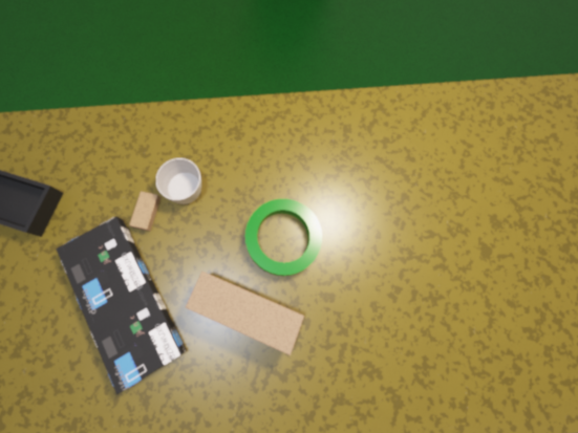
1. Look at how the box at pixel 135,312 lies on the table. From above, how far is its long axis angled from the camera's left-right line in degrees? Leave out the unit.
58
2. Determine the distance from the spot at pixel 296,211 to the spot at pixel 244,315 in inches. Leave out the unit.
6
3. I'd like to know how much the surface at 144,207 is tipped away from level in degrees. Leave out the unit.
0
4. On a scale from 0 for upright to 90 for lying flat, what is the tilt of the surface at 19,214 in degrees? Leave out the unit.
90
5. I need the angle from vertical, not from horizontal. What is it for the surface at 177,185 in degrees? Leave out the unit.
90
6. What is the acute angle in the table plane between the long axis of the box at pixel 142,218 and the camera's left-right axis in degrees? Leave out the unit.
79
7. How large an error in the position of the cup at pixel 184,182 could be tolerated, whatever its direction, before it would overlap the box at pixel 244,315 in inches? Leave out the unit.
4
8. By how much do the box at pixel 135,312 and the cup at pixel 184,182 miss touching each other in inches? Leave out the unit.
3
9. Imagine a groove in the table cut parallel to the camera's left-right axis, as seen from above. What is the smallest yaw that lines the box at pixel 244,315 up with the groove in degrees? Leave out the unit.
21
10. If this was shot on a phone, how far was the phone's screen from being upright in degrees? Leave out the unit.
76
